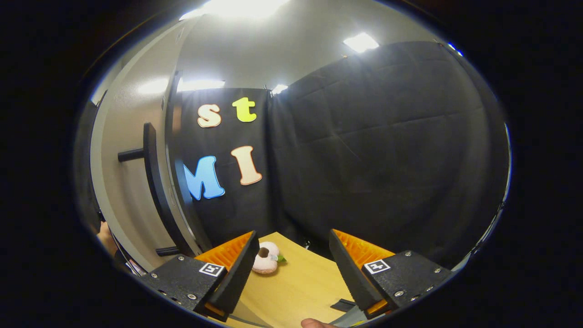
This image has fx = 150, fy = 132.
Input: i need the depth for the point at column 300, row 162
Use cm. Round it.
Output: Its depth is about 94 cm.
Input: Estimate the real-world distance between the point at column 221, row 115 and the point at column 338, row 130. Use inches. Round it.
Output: Approximately 32 in.
